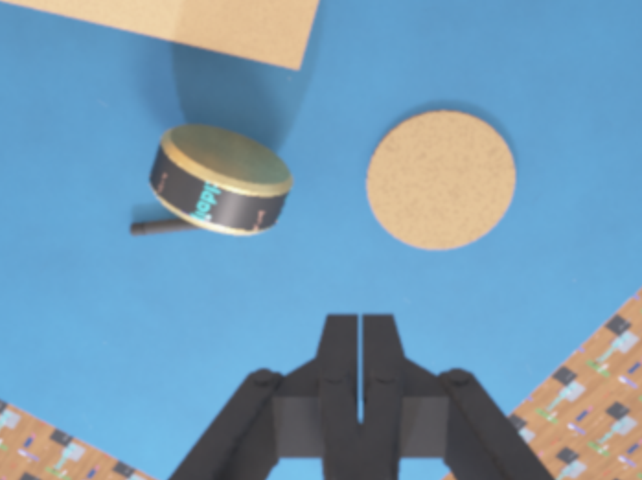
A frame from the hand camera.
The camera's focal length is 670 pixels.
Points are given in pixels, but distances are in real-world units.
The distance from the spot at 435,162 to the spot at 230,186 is 14.9 cm.
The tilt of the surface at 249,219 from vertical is 54 degrees.
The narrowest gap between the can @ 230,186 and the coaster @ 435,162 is 5.6 cm.
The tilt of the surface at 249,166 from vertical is 0 degrees.
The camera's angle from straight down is 26 degrees.
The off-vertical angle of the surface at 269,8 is 72 degrees.
